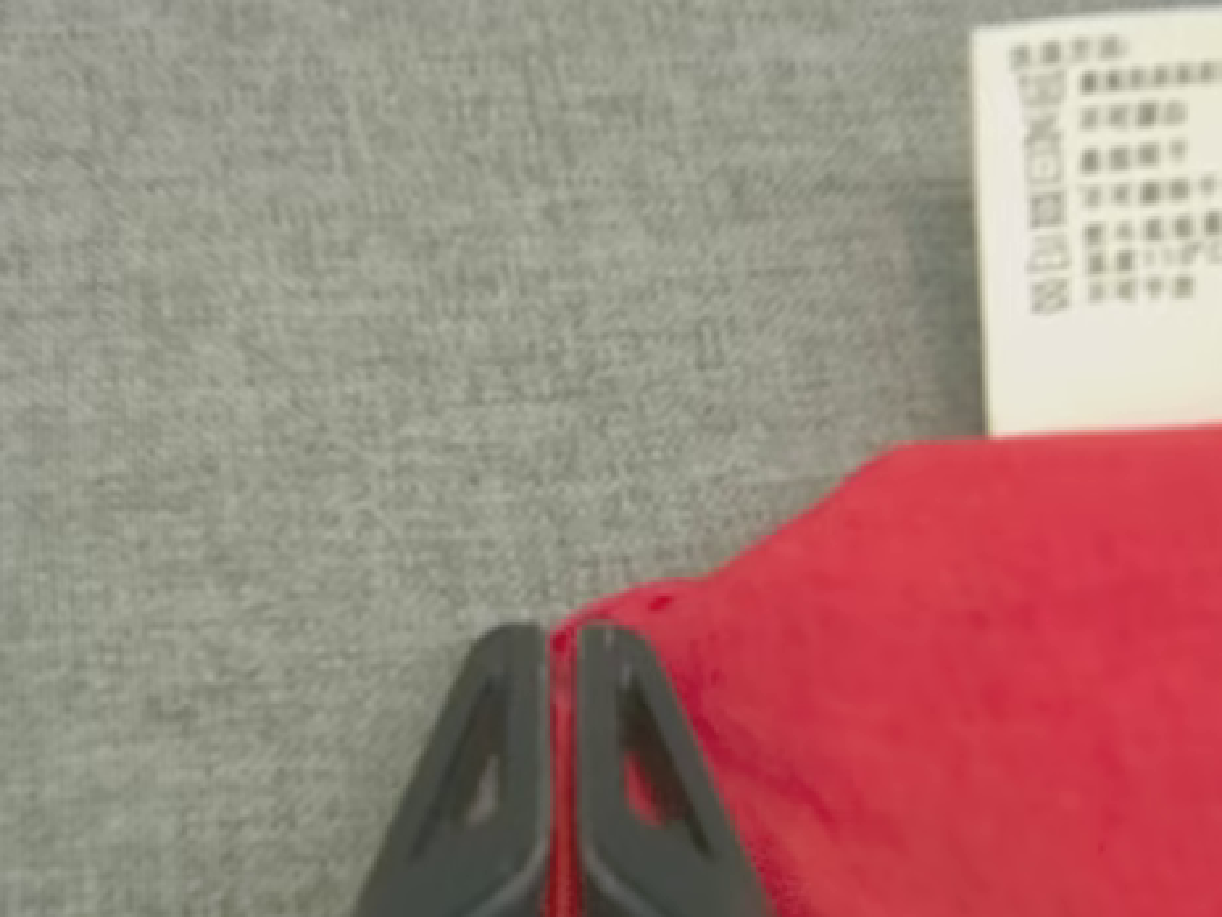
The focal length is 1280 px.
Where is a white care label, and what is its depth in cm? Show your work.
Pixel: (1144, 217)
Edge pixels: (1136, 10), (1158, 424)
Size in the image = √((1158 - 1136)² + (424 - 10)²) = 415 px
True size ≈ 3.2 cm
Distance from the camera = focal length · true size / size in the image = 1280 · 3.2 / 415 = 9.9 cm
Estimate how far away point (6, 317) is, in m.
0.104
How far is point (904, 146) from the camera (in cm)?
12.0
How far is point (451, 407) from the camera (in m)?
0.105
